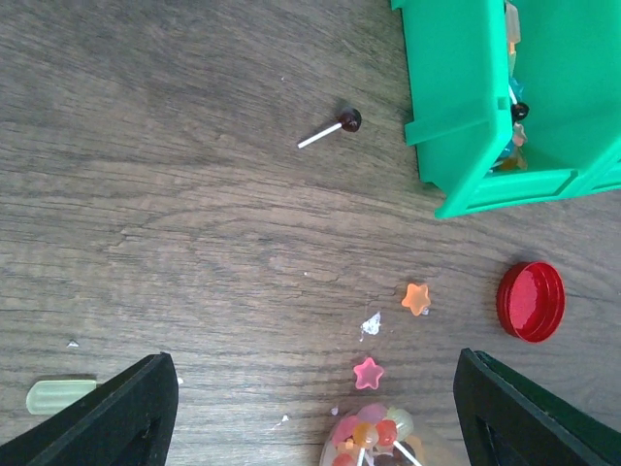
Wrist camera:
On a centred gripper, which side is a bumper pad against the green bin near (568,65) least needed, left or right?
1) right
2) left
2
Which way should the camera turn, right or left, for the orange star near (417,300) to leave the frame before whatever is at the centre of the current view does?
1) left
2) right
1
